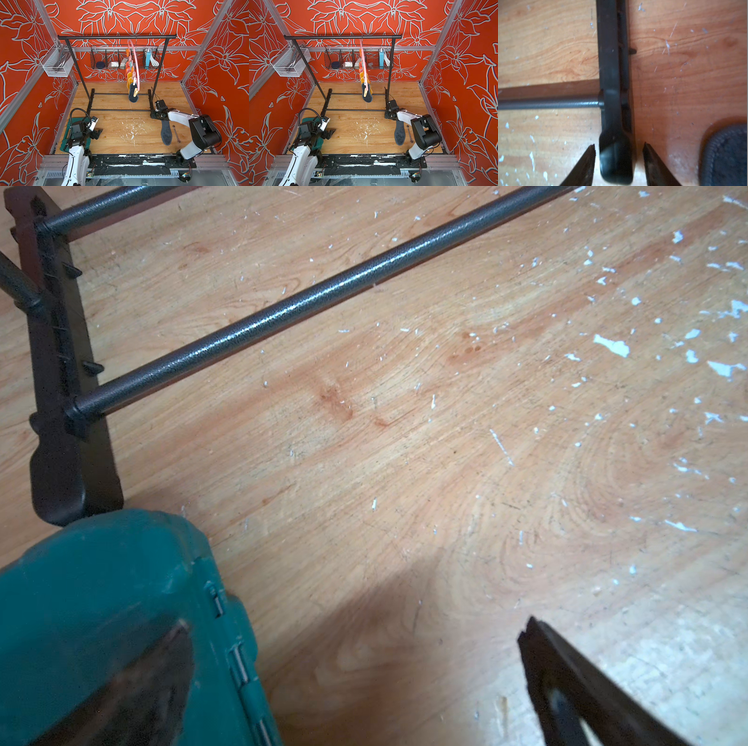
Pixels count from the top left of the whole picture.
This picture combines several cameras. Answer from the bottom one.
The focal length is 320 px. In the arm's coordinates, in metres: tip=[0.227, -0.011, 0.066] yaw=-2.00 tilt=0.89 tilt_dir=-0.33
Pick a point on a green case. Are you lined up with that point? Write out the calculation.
Green case: at (33, 629)
Where the gripper would land if lowered straight down: (360, 629)
Gap right in the image ≈ -0.104 m
Gap up in the image ≈ 0.002 m
Image right, in the arm's axes = (cos(yaw), sin(yaw)) = (cos(-2.00), sin(-2.00)) = (-0.416, -0.909)
Image up, in the arm's axes = (-sin(yaw), cos(yaw)) = (0.909, -0.416)
Move = gap right · image right + gap up · image up = -0.104 · (-0.416, -0.909) + 0.002 · (0.909, -0.416) = (0.045, 0.094) m
Goal = tip + move = (0.227, -0.011) + (0.045, 0.094) = (0.272, 0.083) m
Distance to move = √(0.045² + 0.094²) = 0.104 m
Lined up (within 0.02 m)? 0.104 ≥ 0.02, so no
